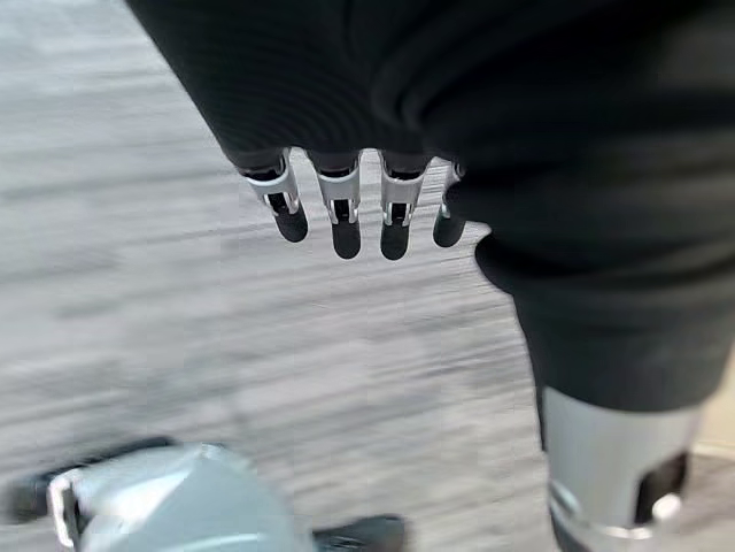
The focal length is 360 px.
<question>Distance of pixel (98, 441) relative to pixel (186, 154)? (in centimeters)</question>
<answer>40.4</answer>
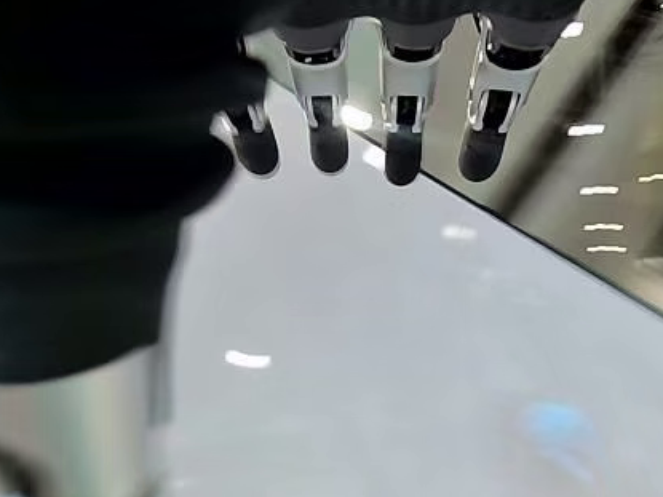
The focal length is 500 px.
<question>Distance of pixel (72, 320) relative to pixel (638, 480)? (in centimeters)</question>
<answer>42.1</answer>
